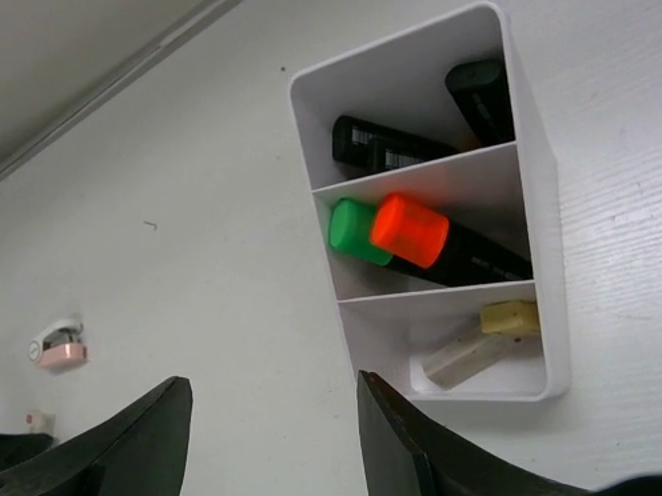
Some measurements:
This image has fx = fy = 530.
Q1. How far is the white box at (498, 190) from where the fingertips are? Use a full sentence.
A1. The white box is located 15.3 centimetres from the end effector's fingertips.

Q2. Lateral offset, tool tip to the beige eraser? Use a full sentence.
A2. The off-center distance of the beige eraser from the gripper centerline is 11.1 centimetres right.

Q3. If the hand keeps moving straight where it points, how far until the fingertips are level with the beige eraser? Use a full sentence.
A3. Projected onto the approach axis, the distance from the fingertips to the beige eraser comes to 7.7 centimetres.

